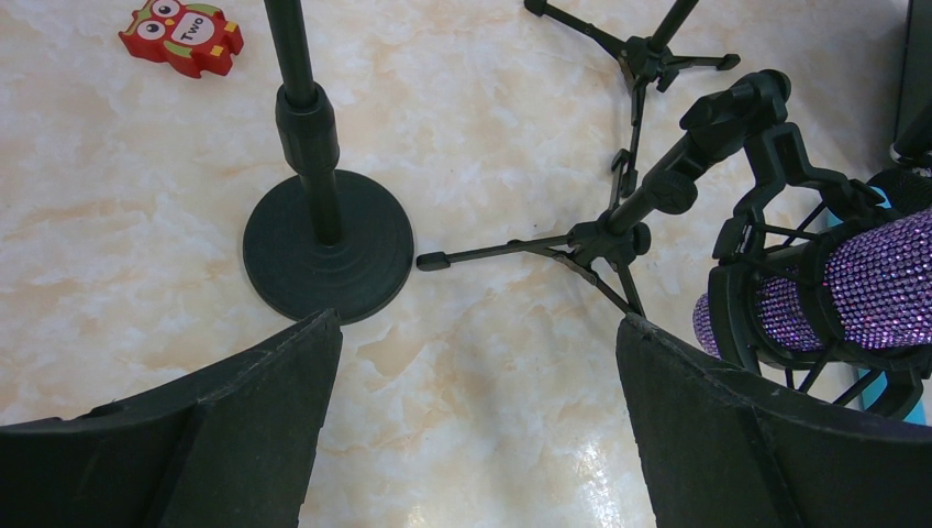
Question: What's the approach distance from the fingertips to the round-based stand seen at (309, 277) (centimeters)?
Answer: 10.4 centimeters

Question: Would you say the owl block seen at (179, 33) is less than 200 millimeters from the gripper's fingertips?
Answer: Nope

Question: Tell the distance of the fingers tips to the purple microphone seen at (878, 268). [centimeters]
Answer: 13.0 centimeters

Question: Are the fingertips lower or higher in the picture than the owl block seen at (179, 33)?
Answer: Lower

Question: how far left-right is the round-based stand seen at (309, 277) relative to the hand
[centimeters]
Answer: Left by 10.3 centimeters

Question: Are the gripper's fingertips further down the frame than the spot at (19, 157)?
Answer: Yep

